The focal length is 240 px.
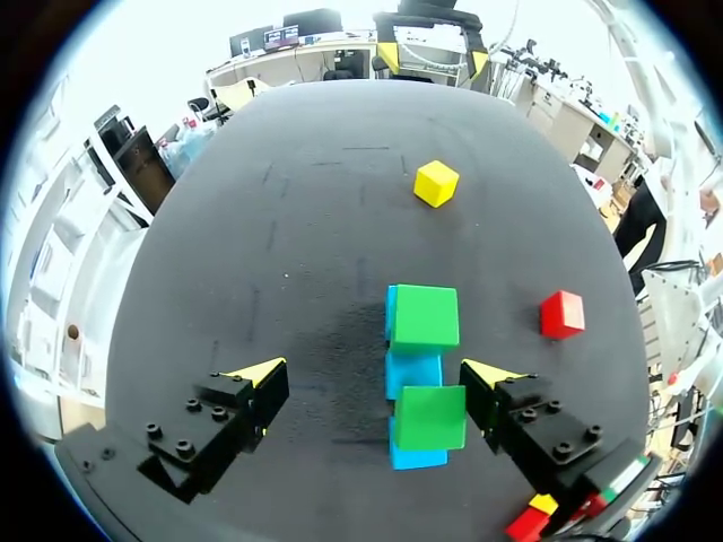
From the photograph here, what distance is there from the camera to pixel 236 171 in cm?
25.8

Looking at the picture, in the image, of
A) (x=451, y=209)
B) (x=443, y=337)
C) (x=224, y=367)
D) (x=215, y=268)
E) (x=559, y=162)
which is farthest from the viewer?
(x=559, y=162)

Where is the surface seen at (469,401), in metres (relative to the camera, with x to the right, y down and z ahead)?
(0.044, 0.057, 0.090)

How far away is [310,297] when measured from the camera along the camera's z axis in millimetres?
177

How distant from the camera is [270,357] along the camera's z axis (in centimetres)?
15.4

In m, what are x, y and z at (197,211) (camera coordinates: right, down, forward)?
(-0.214, -0.079, 0.225)

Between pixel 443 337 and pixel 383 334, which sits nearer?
pixel 443 337

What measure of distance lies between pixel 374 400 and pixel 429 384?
43 millimetres

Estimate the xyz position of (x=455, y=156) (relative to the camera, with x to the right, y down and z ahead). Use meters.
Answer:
(0.109, -0.158, 0.271)

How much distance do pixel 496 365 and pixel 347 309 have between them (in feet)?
0.397

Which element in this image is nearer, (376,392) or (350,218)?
(376,392)

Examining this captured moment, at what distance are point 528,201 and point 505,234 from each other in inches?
3.19

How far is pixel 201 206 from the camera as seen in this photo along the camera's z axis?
0.229 metres

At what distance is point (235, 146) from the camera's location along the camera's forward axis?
0.294m

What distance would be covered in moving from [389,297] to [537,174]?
1.025 feet

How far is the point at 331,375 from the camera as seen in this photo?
150 mm

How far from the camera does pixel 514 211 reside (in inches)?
8.95

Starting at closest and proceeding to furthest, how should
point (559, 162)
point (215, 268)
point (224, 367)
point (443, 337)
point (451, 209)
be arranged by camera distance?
point (443, 337) → point (224, 367) → point (215, 268) → point (451, 209) → point (559, 162)

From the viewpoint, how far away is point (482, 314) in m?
0.172

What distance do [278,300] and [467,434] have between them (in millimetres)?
173

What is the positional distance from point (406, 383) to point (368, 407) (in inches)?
1.52

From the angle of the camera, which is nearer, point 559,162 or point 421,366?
point 421,366

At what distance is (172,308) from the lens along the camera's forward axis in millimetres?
166
